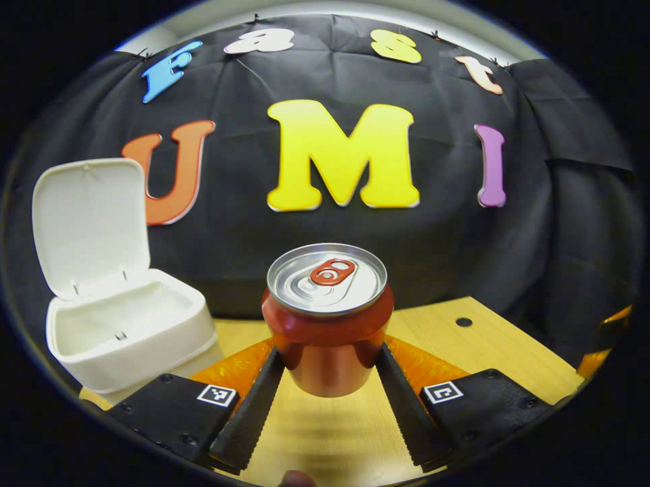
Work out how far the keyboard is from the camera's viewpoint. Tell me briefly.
I don't see the keyboard anywhere in the frame.
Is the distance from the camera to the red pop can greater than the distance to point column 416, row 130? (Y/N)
N
